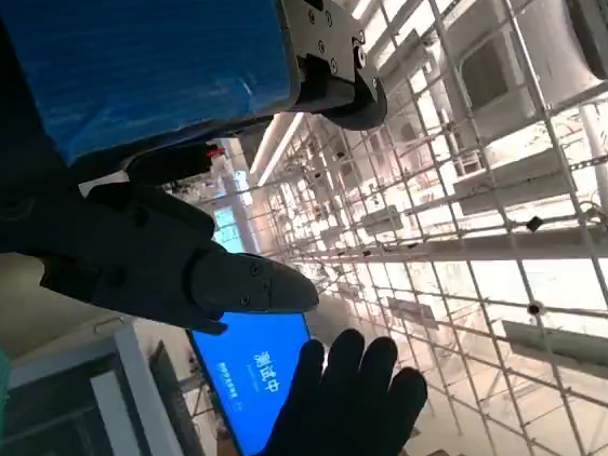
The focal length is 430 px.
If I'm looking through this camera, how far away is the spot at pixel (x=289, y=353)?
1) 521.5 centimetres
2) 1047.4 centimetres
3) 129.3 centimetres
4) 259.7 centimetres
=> 3
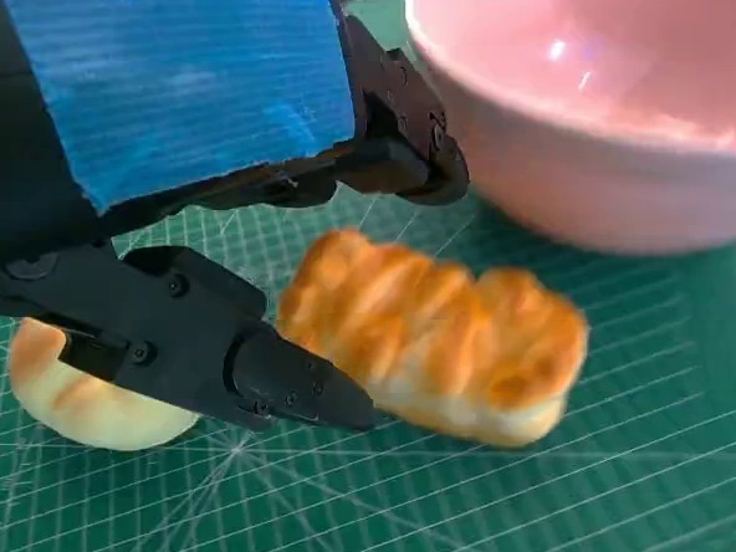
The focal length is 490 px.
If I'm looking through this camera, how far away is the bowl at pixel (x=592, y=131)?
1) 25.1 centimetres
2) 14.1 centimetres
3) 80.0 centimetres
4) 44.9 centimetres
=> 2
